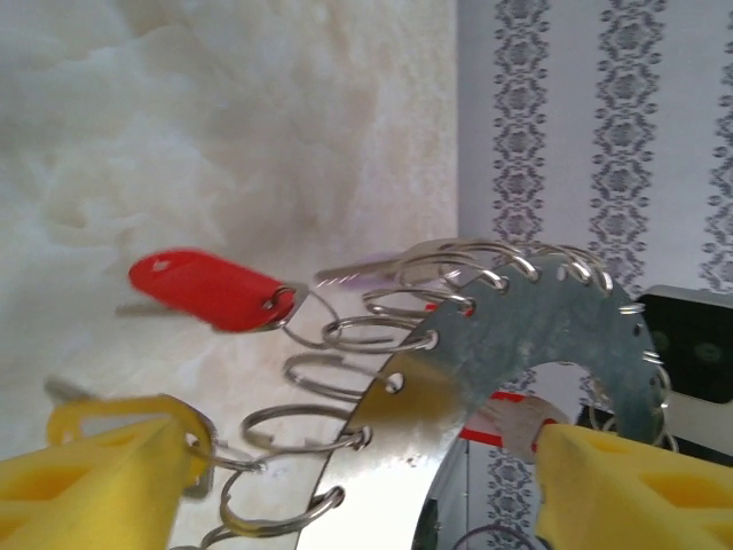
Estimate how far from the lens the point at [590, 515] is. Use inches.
It's roughly 2.8 inches from the lens.

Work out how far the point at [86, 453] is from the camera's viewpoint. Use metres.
Roughly 0.075 metres from the viewpoint.

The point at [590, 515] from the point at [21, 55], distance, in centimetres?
Estimated: 18.4 centimetres.

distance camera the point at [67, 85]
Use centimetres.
I'd say 14.5 centimetres.

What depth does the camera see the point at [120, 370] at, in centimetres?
Depth: 16.8 centimetres.

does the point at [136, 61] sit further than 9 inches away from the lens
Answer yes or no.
no

